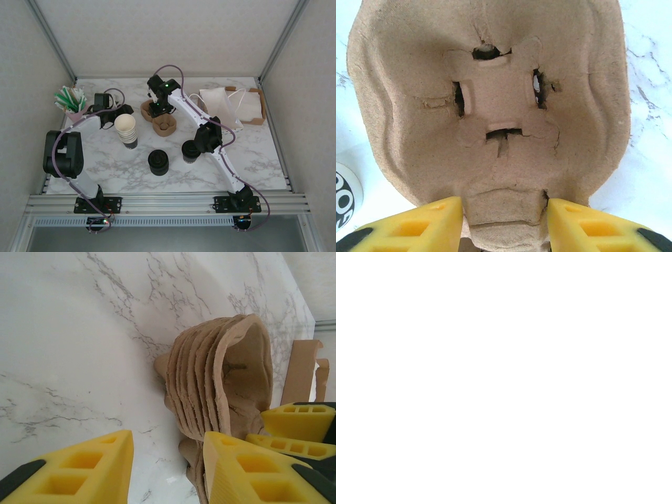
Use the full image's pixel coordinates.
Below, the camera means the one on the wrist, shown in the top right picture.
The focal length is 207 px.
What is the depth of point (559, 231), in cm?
7.4
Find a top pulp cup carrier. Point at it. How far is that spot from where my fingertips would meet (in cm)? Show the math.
Where the fingertips would meet: at (505, 207), depth ≈ 9.3 cm
Top pulp cup carrier: at (494, 94), depth ≈ 12.3 cm
Forward = object depth − fingertip depth = 12.3 − 9.3 = 3.0 cm
Right of the fingertips ≈ -0.7 cm
Down from the fingertips ≈ -5.6 cm
Distance = √(forward² + right² + down²) = √(3.0² + (-0.7)² + (-5.6)²) = 6.4 cm
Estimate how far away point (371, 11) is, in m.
0.079
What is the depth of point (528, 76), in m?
0.116
